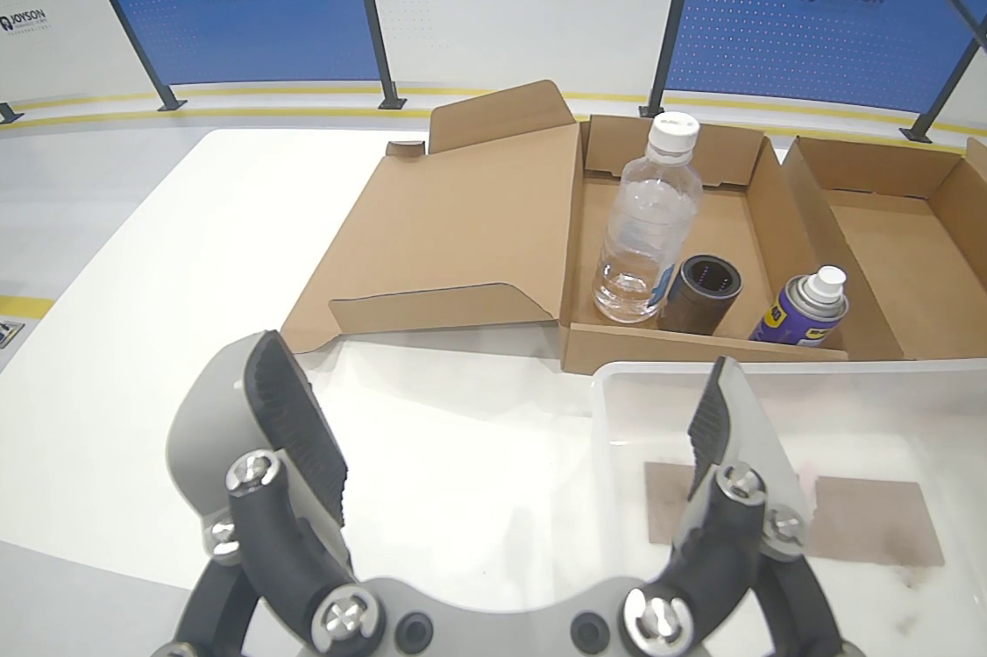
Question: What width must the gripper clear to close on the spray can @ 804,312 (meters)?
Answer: My estimate is 0.044 meters.

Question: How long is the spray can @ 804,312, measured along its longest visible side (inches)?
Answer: 2.5 inches.

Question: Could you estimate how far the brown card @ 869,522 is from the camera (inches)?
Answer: That's 11.4 inches.

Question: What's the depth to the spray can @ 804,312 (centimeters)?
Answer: Its depth is about 28.8 centimeters.

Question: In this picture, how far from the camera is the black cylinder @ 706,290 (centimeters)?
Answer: About 33.1 centimeters.

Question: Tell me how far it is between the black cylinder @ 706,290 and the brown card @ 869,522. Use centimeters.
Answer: 20.8 centimeters or so.

